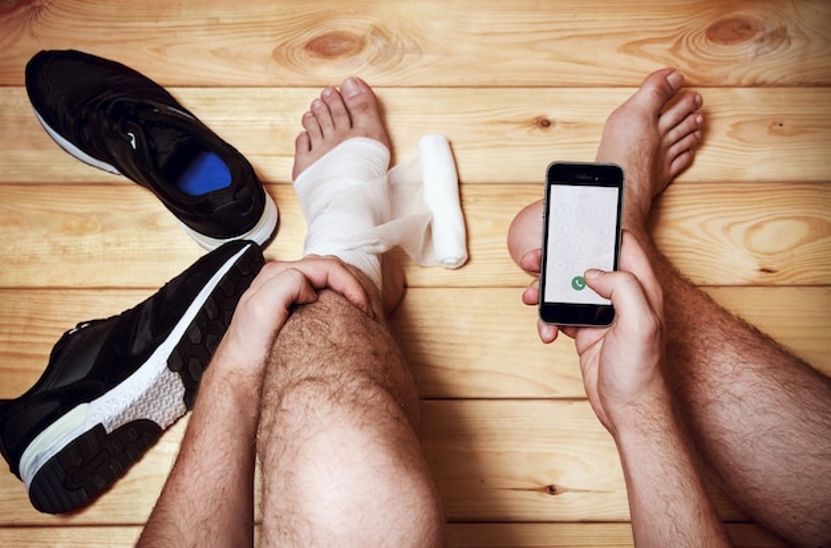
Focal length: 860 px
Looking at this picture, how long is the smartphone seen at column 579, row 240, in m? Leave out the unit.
0.125
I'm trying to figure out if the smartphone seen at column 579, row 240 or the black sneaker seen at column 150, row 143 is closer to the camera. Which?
smartphone
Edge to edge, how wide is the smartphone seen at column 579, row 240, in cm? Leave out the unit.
5.9
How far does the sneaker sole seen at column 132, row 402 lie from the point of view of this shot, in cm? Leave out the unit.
75.0
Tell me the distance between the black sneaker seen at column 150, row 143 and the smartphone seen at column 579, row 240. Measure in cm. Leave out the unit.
39.8
